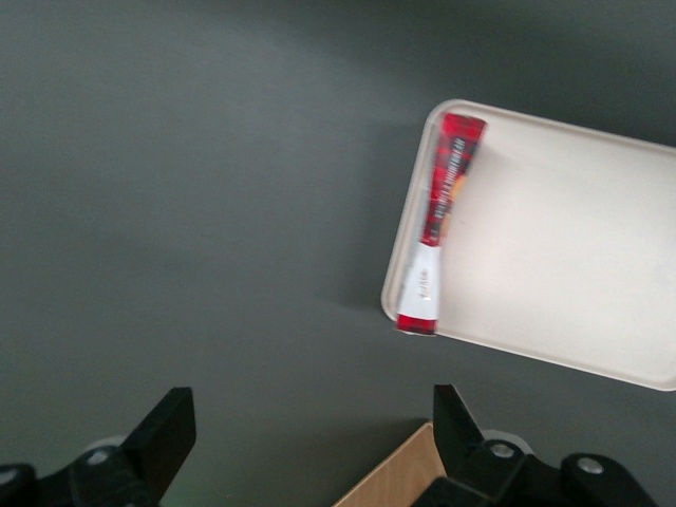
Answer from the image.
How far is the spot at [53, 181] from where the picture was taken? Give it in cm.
approximately 51.5 centimetres
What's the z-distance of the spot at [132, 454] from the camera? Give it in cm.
approximately 11.1 centimetres
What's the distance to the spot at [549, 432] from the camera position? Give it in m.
approximately 0.506 metres
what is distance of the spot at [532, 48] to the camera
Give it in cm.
approximately 43.4 centimetres
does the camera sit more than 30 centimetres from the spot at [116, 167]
yes
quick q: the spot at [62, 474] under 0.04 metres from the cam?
no
